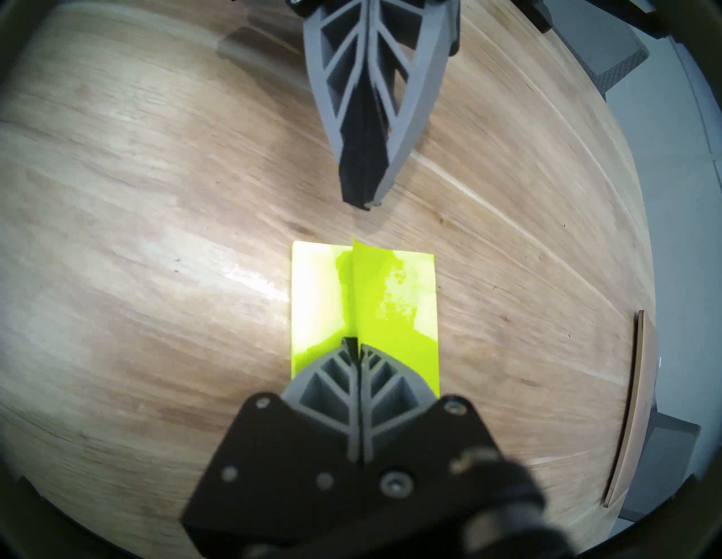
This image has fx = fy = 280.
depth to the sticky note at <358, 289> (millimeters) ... 123
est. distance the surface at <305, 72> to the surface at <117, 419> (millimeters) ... 173
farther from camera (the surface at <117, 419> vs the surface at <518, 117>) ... surface at <518, 117>
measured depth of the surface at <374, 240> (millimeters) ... 136
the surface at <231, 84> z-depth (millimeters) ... 112
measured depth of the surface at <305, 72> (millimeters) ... 130
